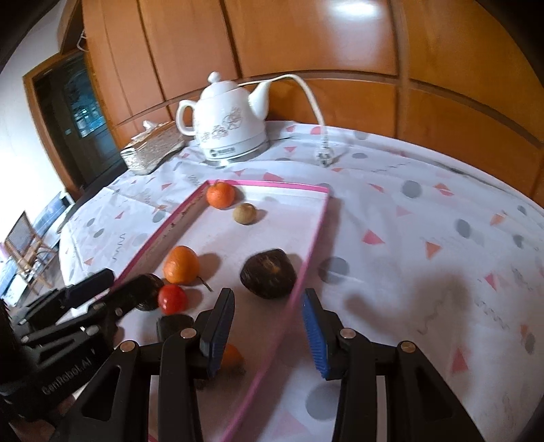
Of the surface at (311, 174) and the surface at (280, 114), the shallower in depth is the surface at (311, 174).
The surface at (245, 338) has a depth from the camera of 0.159 metres.
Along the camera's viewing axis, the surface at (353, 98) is 0.328 metres out.
